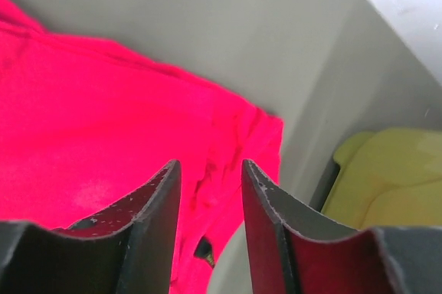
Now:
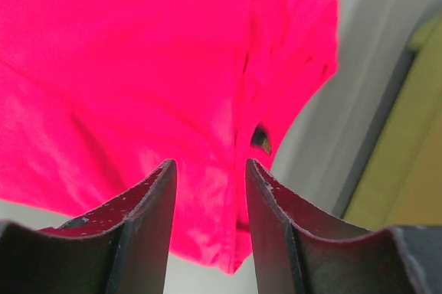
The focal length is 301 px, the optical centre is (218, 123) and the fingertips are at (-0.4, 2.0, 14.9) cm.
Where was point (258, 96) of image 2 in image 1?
[207, 211]
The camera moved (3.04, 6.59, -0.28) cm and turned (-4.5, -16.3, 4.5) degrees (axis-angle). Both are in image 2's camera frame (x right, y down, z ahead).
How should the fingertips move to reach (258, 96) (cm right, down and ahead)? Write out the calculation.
Match in image 1: (207, 211)
Lens distortion: small
Corrected for the turn = (207, 211) rotated by (4.5, 16.3, -4.5) degrees = (300, 185)
Parallax in y = 185 - 96 = 89 px
Pixels from centre = 185 - 123 = 62 px
Depth = (focal length × move down - pixels from centre × move ahead) / parallax = (301 × 6.59 - 62 × (-0.28)) / 89 = (1983.59 - (-17.36)) / 89 = 2000.95 / 89 = 22.5 cm
Right of the camera = (x - centre x) × depth / focal length = (258 - 218) × 22.5 / 301 = 3.0 cm
Down from the camera = (y - centre y) × depth / focal length = (96 - 123) × 22.5 / 301 = -2.0 cm
Offset = (right, down, depth) - fingertips = (3.0, -2.0, 22.5) - (-0.4, 2.0, 14.9) = (3.4, -4.0, 7.6) cm
Between the fingers? no
